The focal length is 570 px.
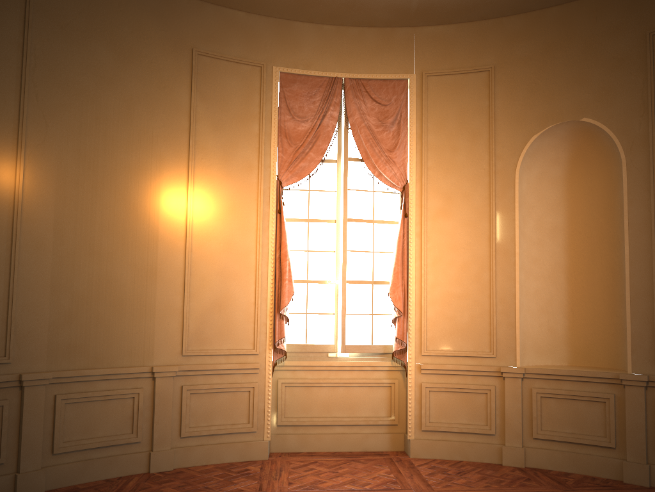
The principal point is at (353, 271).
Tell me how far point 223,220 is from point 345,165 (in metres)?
1.34

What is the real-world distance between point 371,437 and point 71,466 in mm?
2679

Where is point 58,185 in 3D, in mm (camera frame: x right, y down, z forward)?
(-2315, -680, 4450)

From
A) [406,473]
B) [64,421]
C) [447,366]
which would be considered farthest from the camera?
[447,366]

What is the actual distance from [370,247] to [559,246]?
1.86 m

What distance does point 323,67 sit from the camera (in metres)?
5.69

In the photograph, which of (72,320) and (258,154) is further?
(258,154)

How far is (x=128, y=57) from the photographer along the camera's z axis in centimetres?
490

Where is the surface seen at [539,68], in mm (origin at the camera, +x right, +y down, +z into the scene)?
(1755, -1924, 5358)

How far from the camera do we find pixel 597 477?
15.8 ft

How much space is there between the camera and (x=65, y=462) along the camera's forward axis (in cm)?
441

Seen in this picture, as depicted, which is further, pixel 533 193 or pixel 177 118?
pixel 533 193

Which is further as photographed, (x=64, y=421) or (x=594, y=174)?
(x=594, y=174)

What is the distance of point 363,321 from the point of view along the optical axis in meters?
5.67

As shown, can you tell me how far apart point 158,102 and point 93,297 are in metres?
1.80

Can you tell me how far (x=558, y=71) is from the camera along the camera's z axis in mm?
5271

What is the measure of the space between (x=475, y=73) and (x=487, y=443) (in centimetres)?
356

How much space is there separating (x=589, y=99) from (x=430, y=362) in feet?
9.24

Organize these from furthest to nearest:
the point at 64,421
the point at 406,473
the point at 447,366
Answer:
the point at 447,366
the point at 406,473
the point at 64,421

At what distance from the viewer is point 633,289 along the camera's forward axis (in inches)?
188

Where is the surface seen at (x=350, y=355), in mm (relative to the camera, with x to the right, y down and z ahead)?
(-29, 839, 5700)

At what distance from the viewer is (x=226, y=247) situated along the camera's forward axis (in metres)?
5.29

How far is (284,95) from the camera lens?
220 inches
